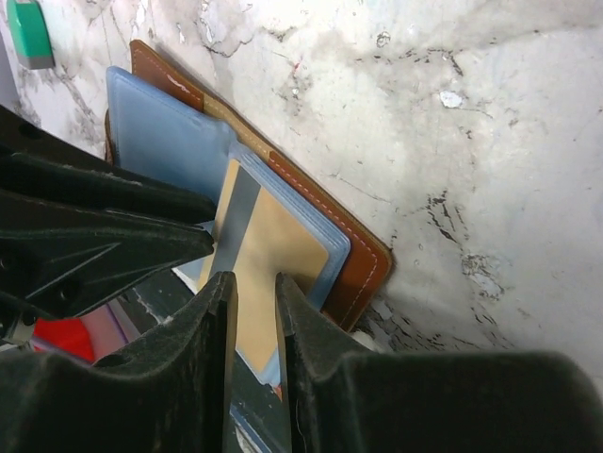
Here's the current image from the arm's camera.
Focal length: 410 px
Input: which is deeper point (248, 155) or point (545, 222)
Output: Point (248, 155)
Input: What's the additional depth of point (55, 277) compared with point (519, 284) (metres)?
Output: 0.06 m
Input: What depth would a depth sensor at the camera report for point (594, 281) (metres)?
Output: 0.08 m
Input: Quick check: how far is point (594, 281) from point (248, 155) (metres)?
Output: 0.11 m
Input: What is the distance between the camera and point (559, 239) (metres)?
Output: 0.09 m
